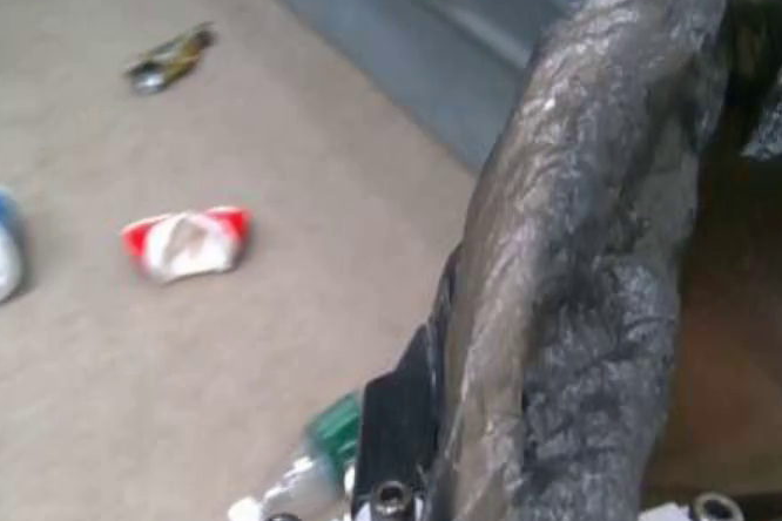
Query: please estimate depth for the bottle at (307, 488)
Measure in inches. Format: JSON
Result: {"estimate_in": 21.1}
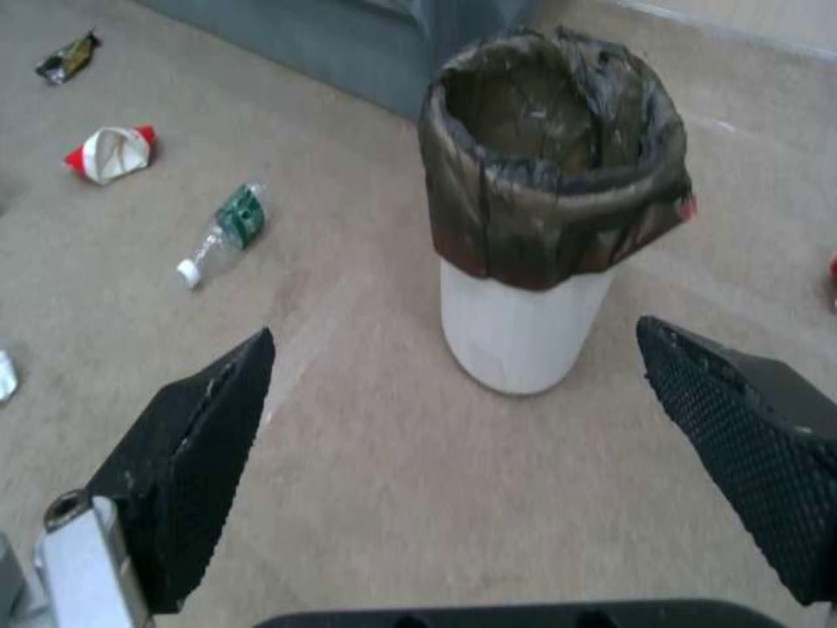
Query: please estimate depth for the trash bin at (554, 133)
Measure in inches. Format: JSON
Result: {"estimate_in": 21.3}
